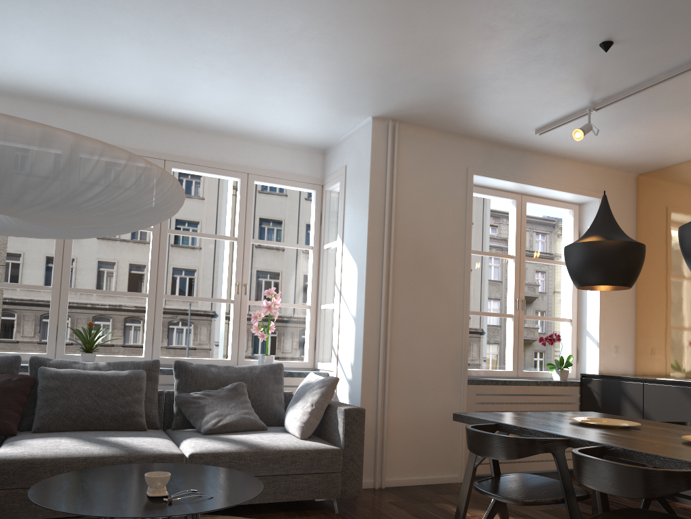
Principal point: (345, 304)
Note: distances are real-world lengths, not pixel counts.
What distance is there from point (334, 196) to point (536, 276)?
34456mm

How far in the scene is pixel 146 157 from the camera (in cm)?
478

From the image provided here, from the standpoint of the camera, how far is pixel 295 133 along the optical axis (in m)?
4.99

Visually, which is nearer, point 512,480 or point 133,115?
point 512,480

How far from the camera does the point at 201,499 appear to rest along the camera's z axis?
2.11 meters

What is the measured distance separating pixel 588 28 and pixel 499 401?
2852 millimetres

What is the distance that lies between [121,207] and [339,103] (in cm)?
256

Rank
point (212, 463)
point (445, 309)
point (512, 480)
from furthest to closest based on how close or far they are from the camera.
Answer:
point (445, 309), point (212, 463), point (512, 480)

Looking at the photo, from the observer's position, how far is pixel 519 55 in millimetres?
3518

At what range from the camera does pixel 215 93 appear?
167 inches

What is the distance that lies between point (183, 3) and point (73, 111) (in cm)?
190

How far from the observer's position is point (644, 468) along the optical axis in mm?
2016

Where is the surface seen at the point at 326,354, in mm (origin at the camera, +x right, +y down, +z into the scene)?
(-926, 2492, 29788)

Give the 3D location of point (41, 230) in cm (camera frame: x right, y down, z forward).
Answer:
(-123, -30, 241)

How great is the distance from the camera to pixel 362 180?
4646mm

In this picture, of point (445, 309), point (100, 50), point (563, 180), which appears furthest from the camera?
point (563, 180)

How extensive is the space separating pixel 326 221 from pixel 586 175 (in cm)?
1322

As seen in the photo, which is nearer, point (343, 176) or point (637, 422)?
point (637, 422)

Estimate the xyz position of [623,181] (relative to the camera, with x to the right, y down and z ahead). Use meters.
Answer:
(2.64, -1.16, 5.65)

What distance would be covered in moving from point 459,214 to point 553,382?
1.69 meters

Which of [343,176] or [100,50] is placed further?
[343,176]

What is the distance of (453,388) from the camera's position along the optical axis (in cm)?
475

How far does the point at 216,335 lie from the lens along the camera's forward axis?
56.4m
